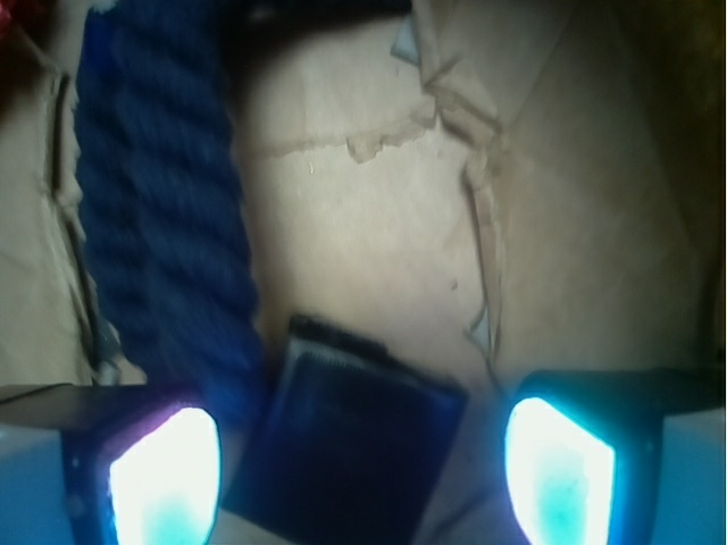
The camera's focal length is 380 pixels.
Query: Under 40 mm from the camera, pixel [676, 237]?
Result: no
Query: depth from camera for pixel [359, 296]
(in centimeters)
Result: 9.6 cm
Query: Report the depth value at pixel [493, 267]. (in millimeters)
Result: 97 mm
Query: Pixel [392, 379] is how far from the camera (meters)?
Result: 0.082 m
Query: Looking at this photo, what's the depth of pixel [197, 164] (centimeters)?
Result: 6.2 cm
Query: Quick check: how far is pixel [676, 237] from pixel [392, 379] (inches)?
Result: 3.3 in
